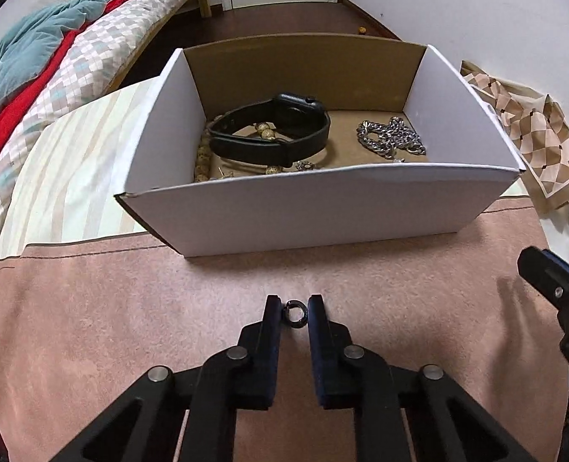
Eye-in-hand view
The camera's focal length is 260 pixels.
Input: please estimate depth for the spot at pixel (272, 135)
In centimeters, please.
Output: approximately 17.3 cm
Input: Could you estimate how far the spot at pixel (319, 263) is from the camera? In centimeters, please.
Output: approximately 14.2 cm
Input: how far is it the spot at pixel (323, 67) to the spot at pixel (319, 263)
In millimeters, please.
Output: approximately 135 mm
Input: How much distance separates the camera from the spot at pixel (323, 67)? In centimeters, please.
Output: approximately 15.6 cm
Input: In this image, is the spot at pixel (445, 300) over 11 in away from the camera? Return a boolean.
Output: false
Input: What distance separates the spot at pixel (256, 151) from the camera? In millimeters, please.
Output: approximately 147 mm
